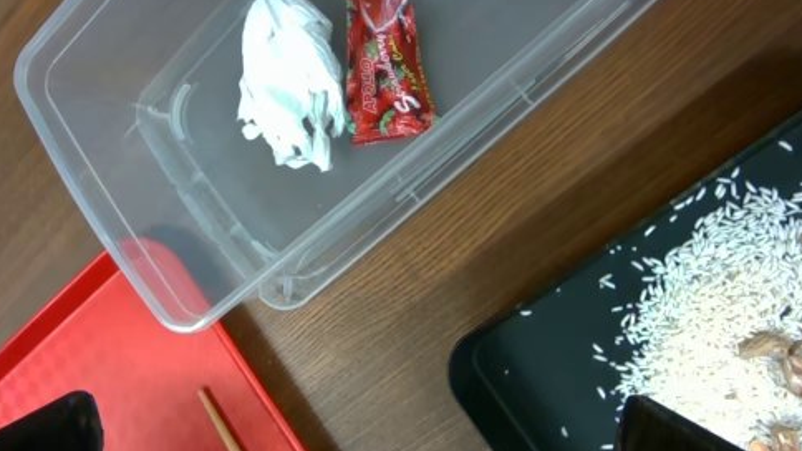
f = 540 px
sideways move to the white tissue at <290, 75>	left: 42 mm
left/right shift for the red wrapper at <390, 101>	right: 17 mm
the red tray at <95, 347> separation from fingertips	361 mm
the white tissue at <290, 75> ahead of fingertips along the gripper's pointing direction	254 mm
the red wrapper forward separation from the jaw tips along the gripper's pointing direction	240 mm
